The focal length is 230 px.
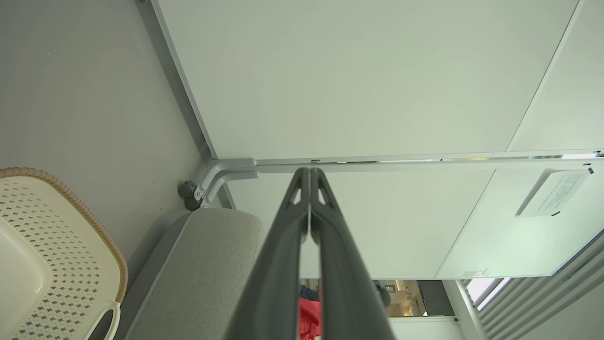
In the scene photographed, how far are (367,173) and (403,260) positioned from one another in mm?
743

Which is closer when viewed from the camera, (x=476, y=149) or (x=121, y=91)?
(x=121, y=91)

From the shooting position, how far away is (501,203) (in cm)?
103.1

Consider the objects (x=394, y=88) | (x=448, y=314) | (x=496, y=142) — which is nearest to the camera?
(x=394, y=88)

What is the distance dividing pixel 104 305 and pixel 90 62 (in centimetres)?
51.0

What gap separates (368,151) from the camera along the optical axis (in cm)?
89.4

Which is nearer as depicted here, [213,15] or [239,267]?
[239,267]

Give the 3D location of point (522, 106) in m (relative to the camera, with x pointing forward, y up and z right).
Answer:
(0.737, 0.186, 0.727)

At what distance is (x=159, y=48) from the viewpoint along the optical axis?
2.371ft

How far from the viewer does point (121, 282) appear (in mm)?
401

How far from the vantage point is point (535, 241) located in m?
1.202

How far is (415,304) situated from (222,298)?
469.6 cm

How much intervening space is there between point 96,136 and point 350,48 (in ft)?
2.257

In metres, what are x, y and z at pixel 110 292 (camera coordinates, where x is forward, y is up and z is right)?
(0.390, -0.230, -0.340)

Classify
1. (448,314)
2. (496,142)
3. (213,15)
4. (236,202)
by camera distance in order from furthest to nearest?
(448,314)
(236,202)
(496,142)
(213,15)

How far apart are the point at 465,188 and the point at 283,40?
94.5cm

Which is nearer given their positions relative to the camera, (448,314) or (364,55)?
(364,55)

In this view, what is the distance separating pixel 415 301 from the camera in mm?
4035

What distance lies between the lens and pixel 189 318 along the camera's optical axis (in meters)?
0.460

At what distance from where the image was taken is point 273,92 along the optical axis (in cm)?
76.4

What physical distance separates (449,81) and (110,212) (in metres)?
1.005

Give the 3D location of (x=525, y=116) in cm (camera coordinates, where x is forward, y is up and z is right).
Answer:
(76.1, 15.7, 76.0)

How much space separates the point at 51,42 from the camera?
0.419m
